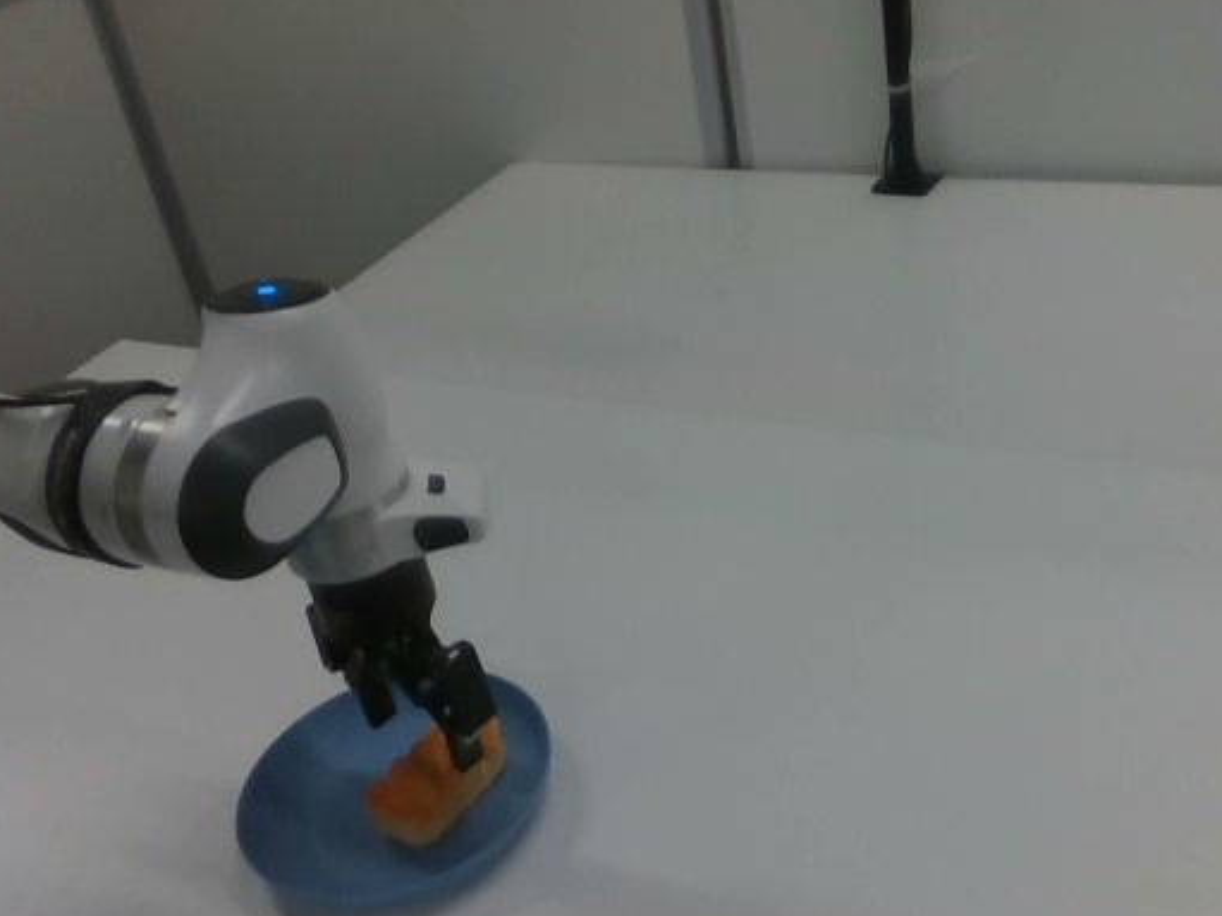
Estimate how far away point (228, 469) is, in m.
0.75
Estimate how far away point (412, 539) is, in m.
0.88
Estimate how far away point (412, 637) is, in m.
0.92
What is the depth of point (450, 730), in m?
0.95
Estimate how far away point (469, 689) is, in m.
0.93
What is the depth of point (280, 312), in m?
0.79
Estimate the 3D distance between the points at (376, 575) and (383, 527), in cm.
4.7
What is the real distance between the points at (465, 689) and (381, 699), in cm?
12.8
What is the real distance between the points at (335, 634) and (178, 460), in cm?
20.3
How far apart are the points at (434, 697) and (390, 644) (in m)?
0.04
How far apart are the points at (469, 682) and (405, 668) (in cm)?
4.8
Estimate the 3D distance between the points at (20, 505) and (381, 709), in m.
0.32
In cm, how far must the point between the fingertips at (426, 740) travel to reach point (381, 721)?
4.3
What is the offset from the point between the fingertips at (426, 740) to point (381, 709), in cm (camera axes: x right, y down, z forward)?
-3.6, -1.9, 1.8
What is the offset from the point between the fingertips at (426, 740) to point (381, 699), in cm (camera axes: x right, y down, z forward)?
-3.5, -2.6, 1.6
